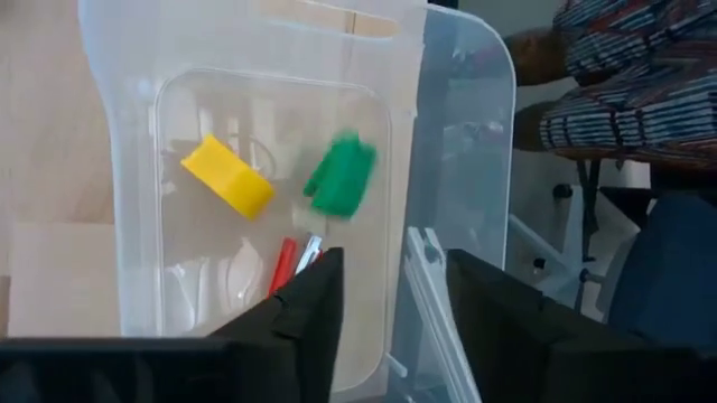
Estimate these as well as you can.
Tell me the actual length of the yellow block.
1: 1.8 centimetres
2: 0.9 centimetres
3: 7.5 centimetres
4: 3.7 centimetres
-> 4
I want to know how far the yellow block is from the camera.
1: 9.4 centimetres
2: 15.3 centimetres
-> 2
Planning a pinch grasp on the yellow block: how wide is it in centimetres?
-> 1.7 centimetres.
